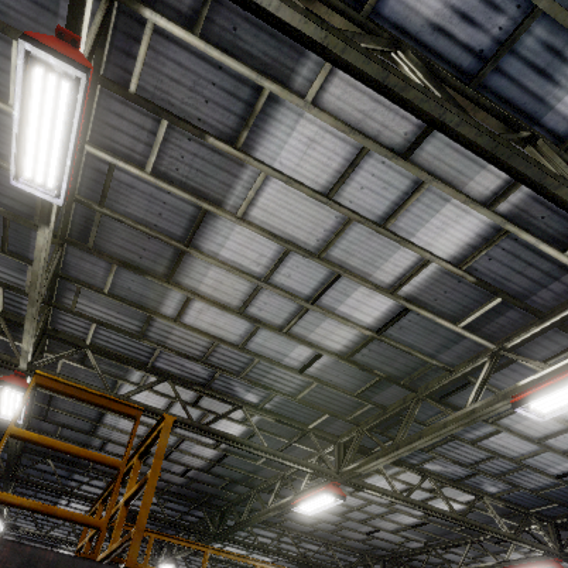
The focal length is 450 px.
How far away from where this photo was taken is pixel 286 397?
1021 centimetres

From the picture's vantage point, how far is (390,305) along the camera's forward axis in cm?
801

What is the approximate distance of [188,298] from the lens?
321 inches

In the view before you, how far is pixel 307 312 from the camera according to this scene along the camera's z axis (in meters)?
8.29

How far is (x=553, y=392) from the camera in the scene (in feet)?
22.3

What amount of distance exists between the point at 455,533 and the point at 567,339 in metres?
10.7

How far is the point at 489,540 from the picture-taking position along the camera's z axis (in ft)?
51.5

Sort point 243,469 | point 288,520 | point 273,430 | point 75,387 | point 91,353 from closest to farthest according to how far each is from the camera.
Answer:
point 75,387 → point 91,353 → point 273,430 → point 243,469 → point 288,520

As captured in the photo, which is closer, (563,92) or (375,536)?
(563,92)

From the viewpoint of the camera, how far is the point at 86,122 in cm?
587

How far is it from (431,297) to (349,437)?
4.88 metres

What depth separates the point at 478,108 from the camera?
5.55 metres

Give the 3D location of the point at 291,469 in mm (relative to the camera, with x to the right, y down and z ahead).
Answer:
(216, 5485, 12763)

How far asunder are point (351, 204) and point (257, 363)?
13.9 feet

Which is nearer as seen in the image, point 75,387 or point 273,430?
point 75,387

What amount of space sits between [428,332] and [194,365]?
4.85 metres

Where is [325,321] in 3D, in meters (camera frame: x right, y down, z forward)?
(0.73, 0.73, 8.41)

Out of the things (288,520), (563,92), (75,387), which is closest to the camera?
(75,387)

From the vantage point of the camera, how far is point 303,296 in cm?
800

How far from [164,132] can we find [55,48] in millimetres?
2021

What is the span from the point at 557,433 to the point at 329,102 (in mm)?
8983

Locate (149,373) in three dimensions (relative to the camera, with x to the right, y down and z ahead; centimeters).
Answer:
(-308, 205, 982)

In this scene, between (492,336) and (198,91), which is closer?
(198,91)
